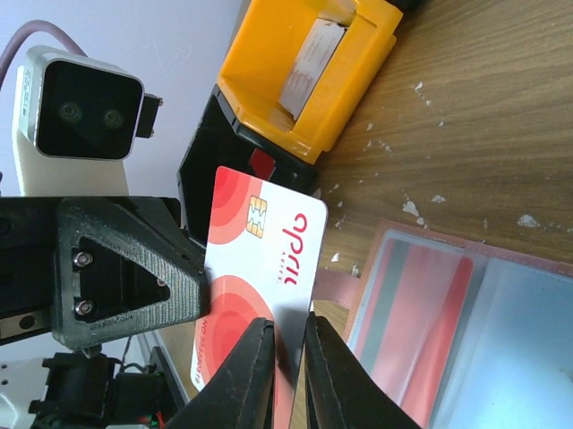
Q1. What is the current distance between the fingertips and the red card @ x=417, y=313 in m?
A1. roughly 0.109 meters

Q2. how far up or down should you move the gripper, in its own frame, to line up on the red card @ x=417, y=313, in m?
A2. down by 0.053 meters

